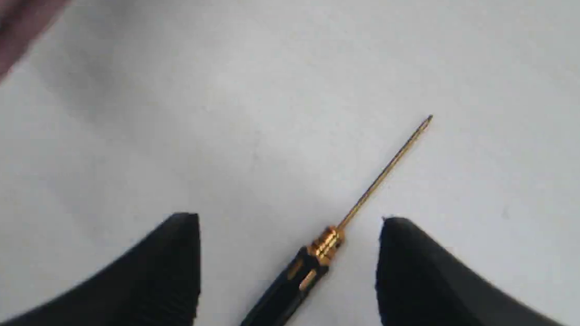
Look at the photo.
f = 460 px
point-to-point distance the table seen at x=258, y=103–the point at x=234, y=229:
7.7cm
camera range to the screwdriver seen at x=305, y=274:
24.9cm
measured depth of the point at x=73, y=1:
31.1cm
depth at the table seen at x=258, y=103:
28.1cm
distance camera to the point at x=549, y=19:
26.1cm
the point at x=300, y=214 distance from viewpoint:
26.8cm
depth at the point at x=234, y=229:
27.3cm
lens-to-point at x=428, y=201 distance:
25.8cm
